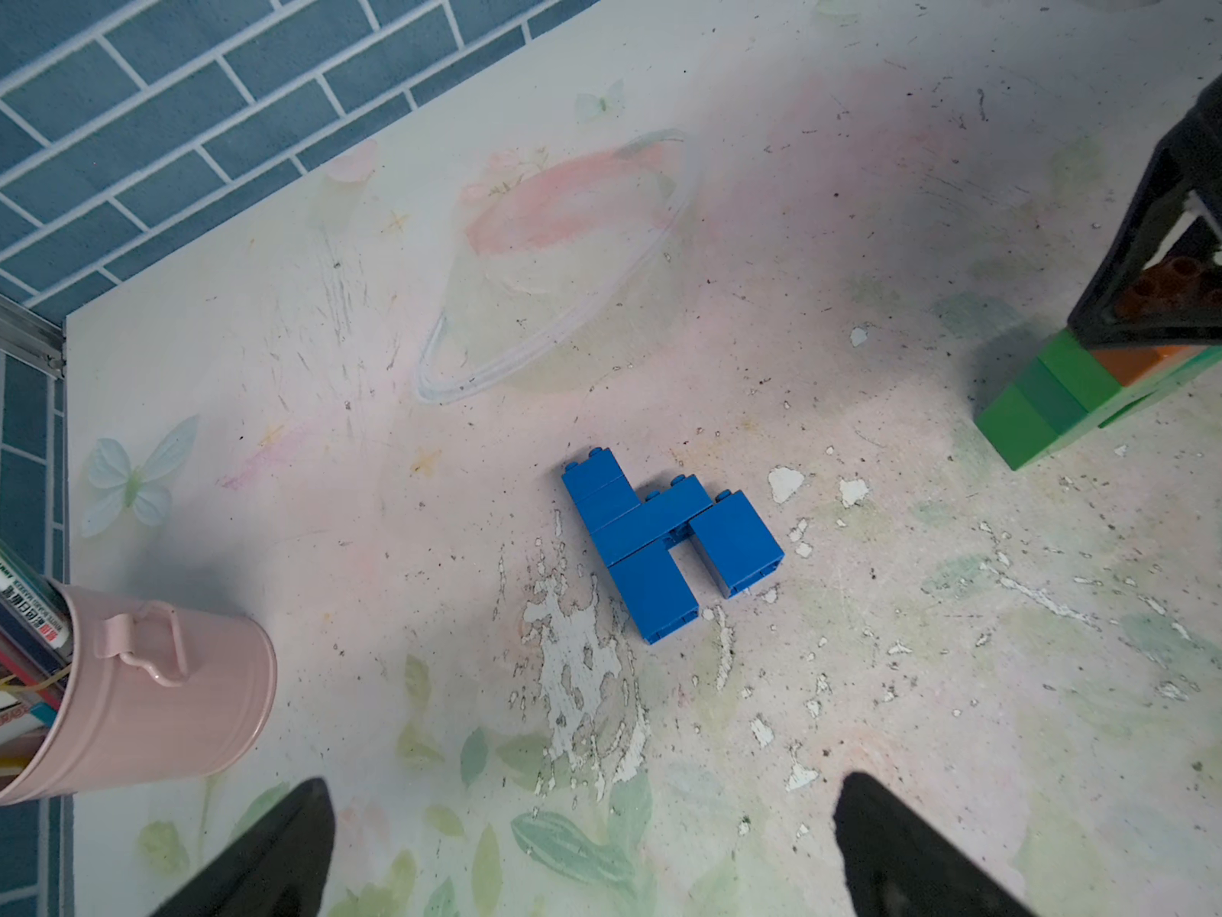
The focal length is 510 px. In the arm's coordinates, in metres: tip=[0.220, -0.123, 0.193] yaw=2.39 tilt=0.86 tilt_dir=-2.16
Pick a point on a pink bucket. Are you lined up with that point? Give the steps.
Pink bucket: at (170, 689)
Spot straight below the gripper: (653, 732)
Gap right in the picture ≈ -0.233 m
Gap up in the picture ≈ 0.021 m
Picture right, in the arm's axes = (cos(yaw), sin(yaw)) = (cos(2.39), sin(2.39)) = (-0.731, 0.683)
Picture up, in the arm's axes = (-sin(yaw), cos(yaw)) = (-0.683, -0.731)
Move = gap right × picture right + gap up × picture up = -0.233 × (-0.731, 0.683) + 0.021 × (-0.683, -0.731) = (0.156, -0.174) m
New position = tip + move = (0.220, -0.123) + (0.156, -0.174) = (0.376, -0.297) m
Length of the move = √(0.156² + (-0.174)²) = 0.234 m
Lined up (within 0.02 m)? 0.234 ≥ 0.02, so no
